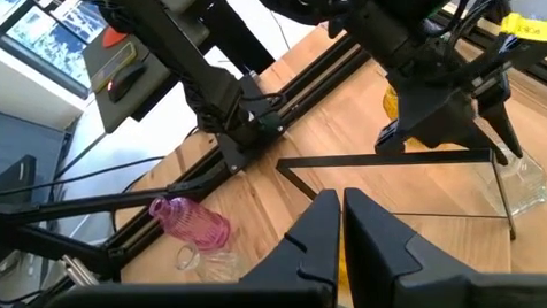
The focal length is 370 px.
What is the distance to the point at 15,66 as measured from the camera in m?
3.13

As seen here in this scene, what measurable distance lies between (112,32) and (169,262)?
907 millimetres

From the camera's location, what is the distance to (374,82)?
24.00 inches

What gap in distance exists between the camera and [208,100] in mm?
564

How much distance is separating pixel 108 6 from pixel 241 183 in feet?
1.15

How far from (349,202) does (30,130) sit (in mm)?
3720

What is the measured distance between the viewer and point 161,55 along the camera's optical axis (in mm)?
506

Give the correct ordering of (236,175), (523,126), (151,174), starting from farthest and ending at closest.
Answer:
1. (151,174)
2. (236,175)
3. (523,126)

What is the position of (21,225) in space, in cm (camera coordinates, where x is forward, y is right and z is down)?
(60.2, -38.2, 10.9)

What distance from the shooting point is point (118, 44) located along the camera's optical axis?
3.851 feet

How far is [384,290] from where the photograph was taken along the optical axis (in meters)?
0.07

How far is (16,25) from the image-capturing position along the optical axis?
3.20 m

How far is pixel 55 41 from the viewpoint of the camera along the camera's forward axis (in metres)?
3.37

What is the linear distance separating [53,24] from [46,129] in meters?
0.90

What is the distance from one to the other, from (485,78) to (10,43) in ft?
12.49

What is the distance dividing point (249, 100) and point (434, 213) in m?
0.38

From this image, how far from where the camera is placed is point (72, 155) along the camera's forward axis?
3.14 m

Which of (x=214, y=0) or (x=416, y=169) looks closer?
(x=416, y=169)

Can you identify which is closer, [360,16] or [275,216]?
[360,16]

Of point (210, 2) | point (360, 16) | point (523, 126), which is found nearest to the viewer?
point (360, 16)

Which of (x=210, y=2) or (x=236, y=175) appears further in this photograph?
(x=210, y=2)

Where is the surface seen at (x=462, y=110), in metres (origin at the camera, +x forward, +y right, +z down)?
(0.285, 0.150, -0.034)

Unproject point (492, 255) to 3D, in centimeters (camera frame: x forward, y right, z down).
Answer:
(35.0, 21.3, 9.9)
